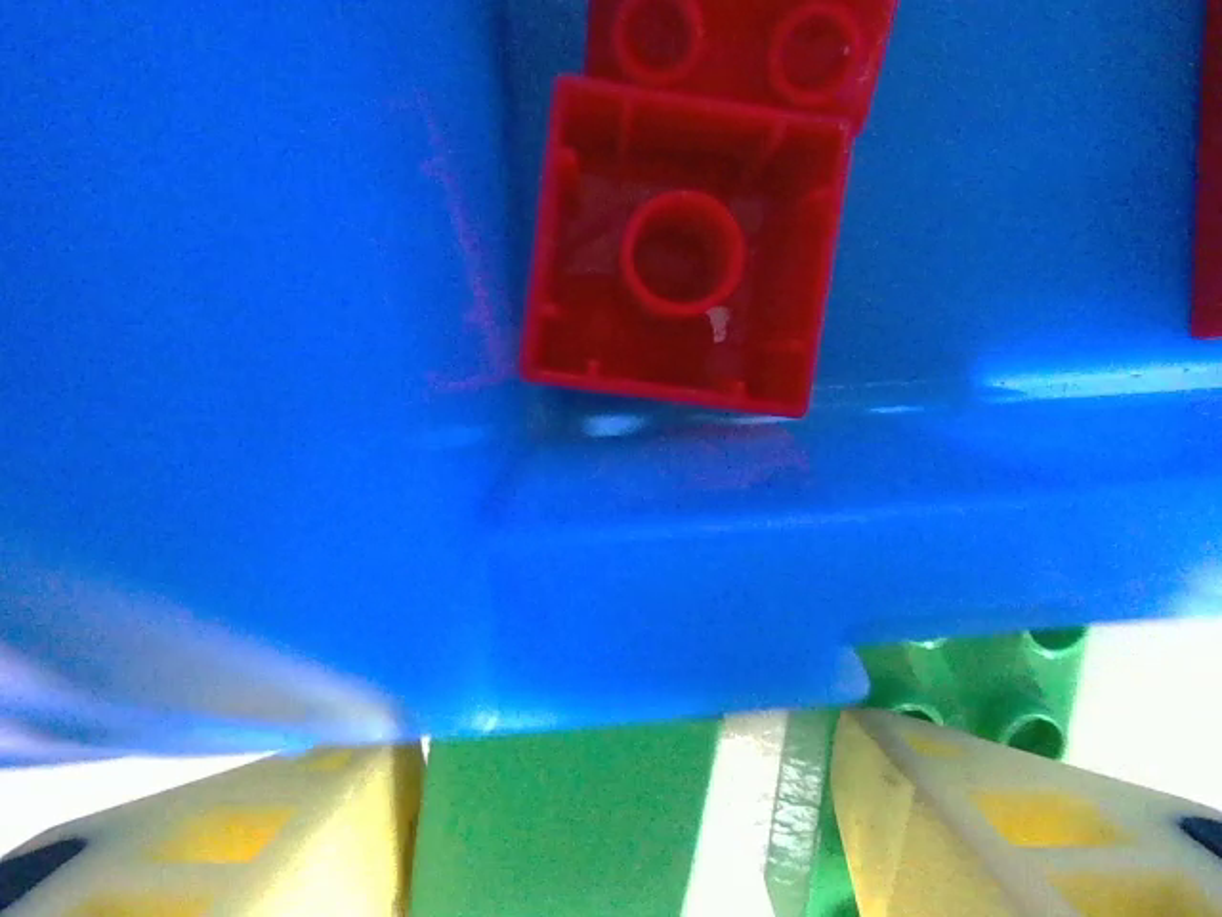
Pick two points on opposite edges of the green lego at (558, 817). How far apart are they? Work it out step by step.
True size ~ 2.9 cm
Endpoints: (421, 817), (701, 817)
Size in pixels = 701 - 421 = 280 px
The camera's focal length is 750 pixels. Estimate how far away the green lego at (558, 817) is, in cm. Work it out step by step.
Distance from the camera = focal length * true size / size in pixels = 750 * 2.9 / 280 = 7.8 cm
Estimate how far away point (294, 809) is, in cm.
6.9
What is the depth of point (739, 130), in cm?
7.7
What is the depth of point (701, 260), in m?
0.084
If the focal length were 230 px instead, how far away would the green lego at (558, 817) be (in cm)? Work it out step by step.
Distance from the camera = focal length * true size / size in pixels = 230 * 2.9 / 280 = 2.4 cm
